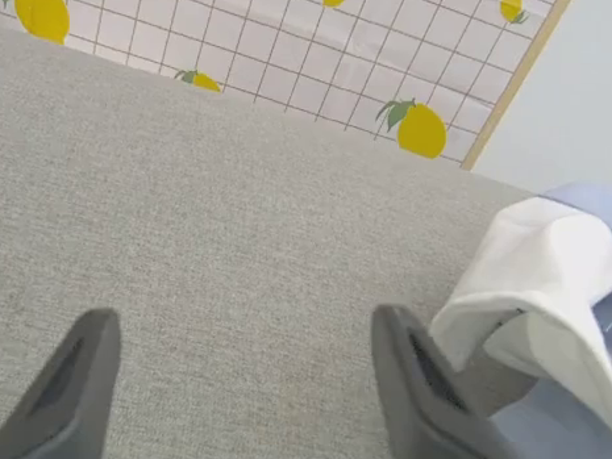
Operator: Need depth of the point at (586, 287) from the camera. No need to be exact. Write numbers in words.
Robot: twenty centimetres
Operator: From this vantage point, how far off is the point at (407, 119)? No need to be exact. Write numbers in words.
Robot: one hundred two centimetres
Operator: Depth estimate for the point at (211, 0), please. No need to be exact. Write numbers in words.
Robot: ninety-one centimetres
